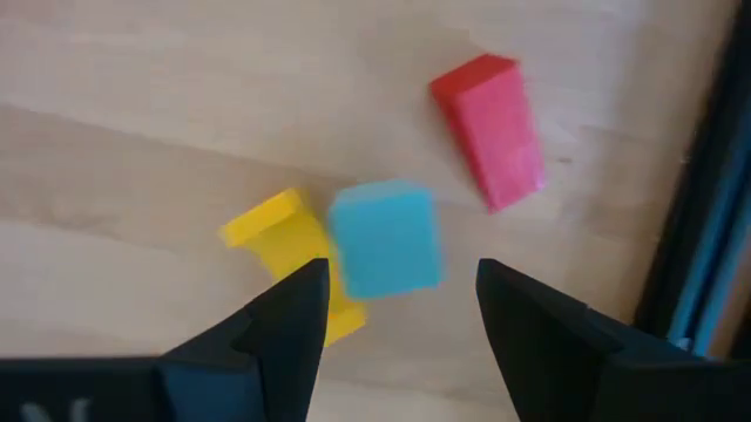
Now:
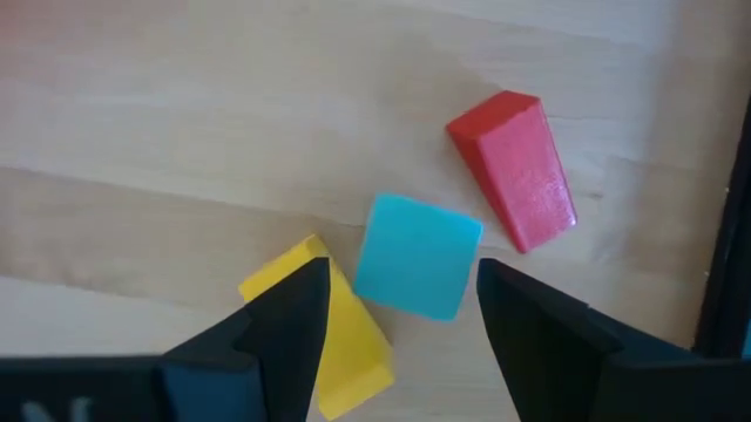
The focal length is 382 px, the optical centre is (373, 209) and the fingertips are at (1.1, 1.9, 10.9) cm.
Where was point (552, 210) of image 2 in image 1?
[523, 172]
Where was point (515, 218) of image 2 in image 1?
[489, 178]
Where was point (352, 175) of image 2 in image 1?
[334, 128]
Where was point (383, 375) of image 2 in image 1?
[354, 318]
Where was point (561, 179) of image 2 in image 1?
[534, 144]
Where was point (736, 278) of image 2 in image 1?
[682, 243]
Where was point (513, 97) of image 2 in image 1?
[494, 60]
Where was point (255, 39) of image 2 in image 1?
out of view
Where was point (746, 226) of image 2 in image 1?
[696, 195]
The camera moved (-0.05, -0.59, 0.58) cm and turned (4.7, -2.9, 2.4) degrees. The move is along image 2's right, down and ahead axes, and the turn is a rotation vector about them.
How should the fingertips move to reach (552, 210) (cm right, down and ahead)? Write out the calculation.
Match in image 1: (523, 172)
Lens distortion: small
Corrected for the turn = (523, 172) rotated by (-4.7, 2.9, -2.4) degrees = (544, 196)
Shift in y = 196 − 210 = -14 px
Pixels from centre = 196 − 209 = -13 px
Depth = (focal length × move down − pixels from centre × move ahead) / shift = (382 × (-0.59) − (-13) × 0.58) / (-14) = (-225.38 − (-7.54)) / (-14) = -217.84 / (-14) = 15.6 cm
Right of the camera = (x − centre x) × depth / focal length = (552 − 373) × 15.6 / 382 = 7.3 cm
Down from the camera = (y − centre y) × depth / focal length = (210 − 209) × 15.6 / 382 = 0.0 cm
From the fingertips = (right, down, depth) − fingertips = (7.3, 0.0, 15.6) − (1.1, 1.9, 10.9) = (6.2, -1.9, 4.7) cm
Between the fingers? no
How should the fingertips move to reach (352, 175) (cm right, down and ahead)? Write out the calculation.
Match in image 1: (334, 128)
Lens distortion: small
Corrected for the turn = (334, 128) rotated by (-4.7, 2.9, -2.4) degrees = (351, 162)
Shift in y = 162 − 175 = -13 px
Pixels from centre = 162 − 209 = -47 px
Depth = (focal length × move down − pixels from centre × move ahead) / shift = (382 × (-0.59) − (-47) × 0.58) / (-13) = (-225.38 − (-27.26)) / (-13) = -198.12 / (-13) = 15.2 cm
Right of the camera = (x − centre x) × depth / focal length = (352 − 373) × 15.2 / 382 = -0.8 cm
Down from the camera = (y − centre y) × depth / focal length = (175 − 209) × 15.2 / 382 = -1.4 cm
From the fingertips = (right, down, depth) − fingertips = (-0.8, -1.4, 15.2) − (1.1, 1.9, 10.9) = (-1.9, -3.3, 4.3) cm
Between the fingers? no
